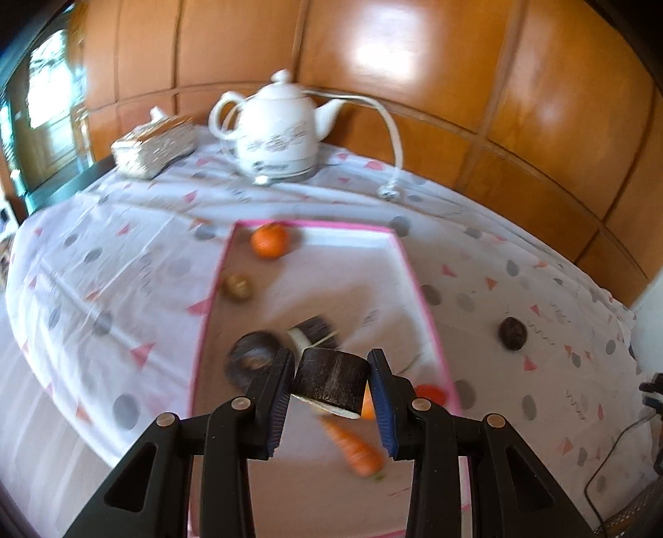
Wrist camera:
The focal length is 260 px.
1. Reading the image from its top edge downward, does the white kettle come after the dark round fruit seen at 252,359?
no
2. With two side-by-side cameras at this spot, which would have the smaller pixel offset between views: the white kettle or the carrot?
the white kettle
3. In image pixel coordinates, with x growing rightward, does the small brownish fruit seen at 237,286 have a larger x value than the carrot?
no
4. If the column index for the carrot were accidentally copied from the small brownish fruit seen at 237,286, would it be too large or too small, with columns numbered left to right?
too small
